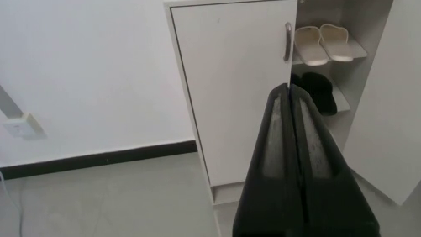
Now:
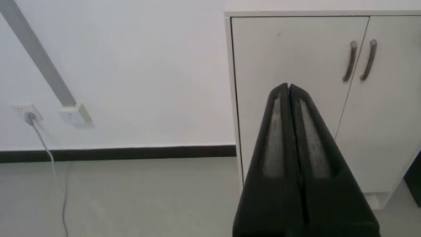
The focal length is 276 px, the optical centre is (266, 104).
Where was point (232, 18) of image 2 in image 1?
[172, 8]
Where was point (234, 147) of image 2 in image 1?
[193, 142]
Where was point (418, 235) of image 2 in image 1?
[375, 201]
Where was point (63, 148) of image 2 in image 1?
[13, 164]
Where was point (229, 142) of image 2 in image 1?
[188, 137]
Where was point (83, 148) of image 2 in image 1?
[37, 161]
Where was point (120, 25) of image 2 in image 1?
[63, 28]
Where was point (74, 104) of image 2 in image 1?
[21, 115]
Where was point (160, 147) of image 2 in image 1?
[121, 151]
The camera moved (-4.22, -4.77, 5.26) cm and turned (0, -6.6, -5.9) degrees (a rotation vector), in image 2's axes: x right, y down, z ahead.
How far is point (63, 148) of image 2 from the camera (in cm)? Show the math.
In image 1: (13, 164)
Lens distortion: small
With the camera's turn undone = (13, 164) rotated by (0, 6.6, 5.9) degrees = (62, 136)
Parallax in y = 136 - 148 = -12 px
Pixels from centre = 136 - 104 = 32 px
Depth = (focal length * move down - pixels from centre * move ahead) / parallax = (276 * (-4.77) - 32 * 5.26) / (-12) = (-1316.52 - 168.32) / (-12) = -1484.84 / (-12) = 123.7 cm
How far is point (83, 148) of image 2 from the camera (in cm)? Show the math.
In image 1: (37, 161)
Lens distortion: small
With the camera's turn undone = (37, 161) rotated by (0, 6.6, 5.9) degrees = (82, 136)
Parallax in y = 136 - 148 = -12 px
Pixels from centre = 136 - 104 = 32 px
Depth = (focal length * move down - pixels from centre * move ahead) / parallax = (276 * (-4.77) - 32 * 5.26) / (-12) = (-1316.52 - 168.32) / (-12) = -1484.84 / (-12) = 123.7 cm
